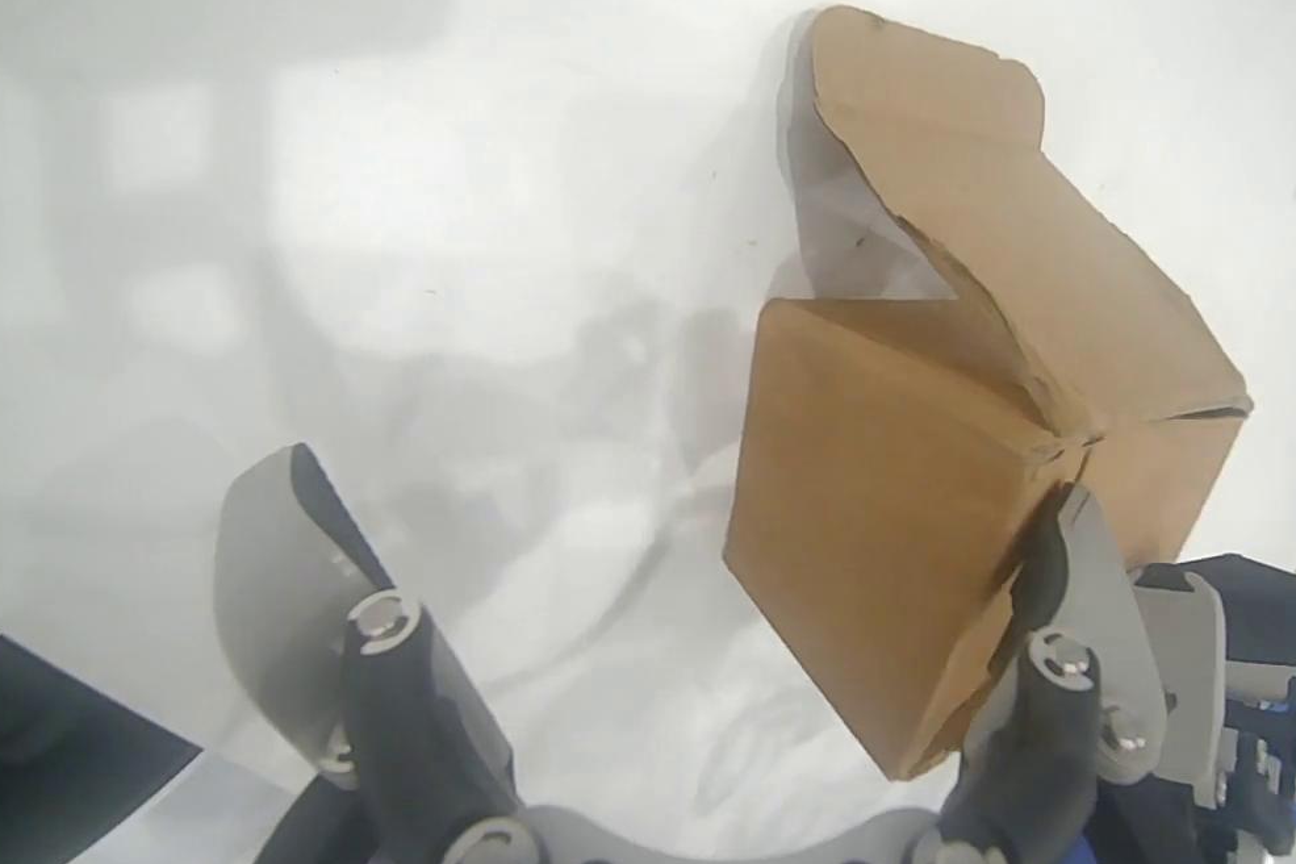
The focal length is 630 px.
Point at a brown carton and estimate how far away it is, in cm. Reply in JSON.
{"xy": [908, 435], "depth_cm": 12.1}
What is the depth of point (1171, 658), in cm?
13.5
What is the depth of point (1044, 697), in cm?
7.9
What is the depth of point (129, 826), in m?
0.435
